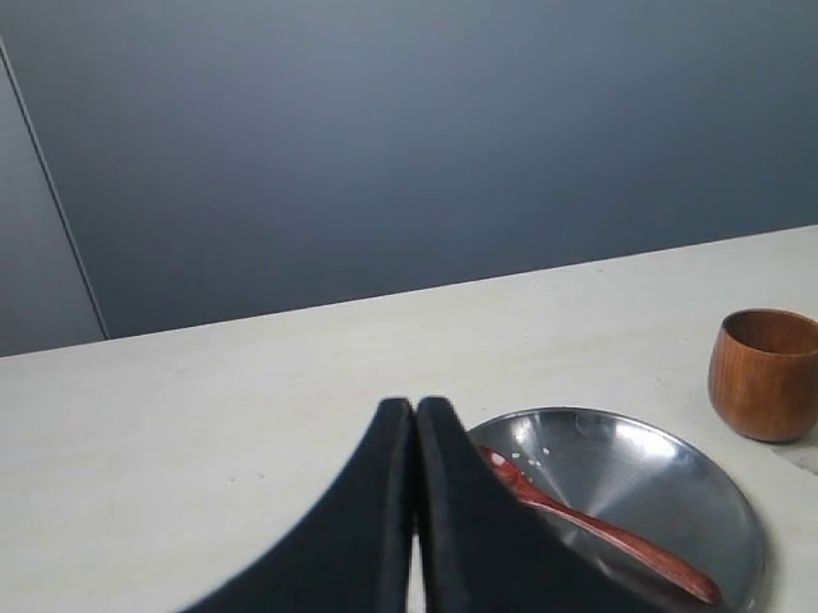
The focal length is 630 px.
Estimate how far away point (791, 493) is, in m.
0.41
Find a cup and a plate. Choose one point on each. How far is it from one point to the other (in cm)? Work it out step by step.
Cup: at (766, 376), depth ≈ 42.1 cm
Plate: at (639, 466), depth ≈ 43.4 cm
Offset in the image plane ≈ 10.2 cm
Depth offset = 43.4 - 42.1 = 1.3 cm
Distance = √(offset in the image plane² + depth offset²) = √(10.2² + 1.3²) = 10.3 cm
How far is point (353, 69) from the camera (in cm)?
89.1
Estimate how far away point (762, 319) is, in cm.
46.8
